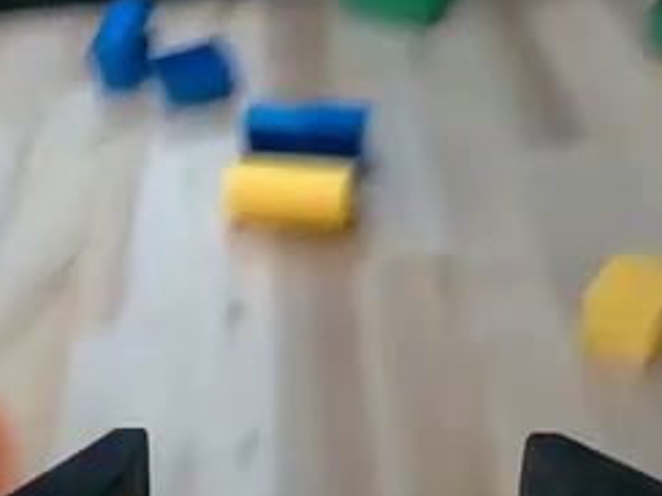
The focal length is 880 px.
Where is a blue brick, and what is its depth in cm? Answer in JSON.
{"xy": [193, 74], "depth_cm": 52.2}
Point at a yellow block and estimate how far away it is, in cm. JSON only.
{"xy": [622, 313], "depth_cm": 35.0}
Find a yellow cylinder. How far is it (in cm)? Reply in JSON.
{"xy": [291, 191], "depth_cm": 42.6}
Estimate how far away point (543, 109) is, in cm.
49.4
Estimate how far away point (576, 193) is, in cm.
44.1
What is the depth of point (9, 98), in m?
0.559
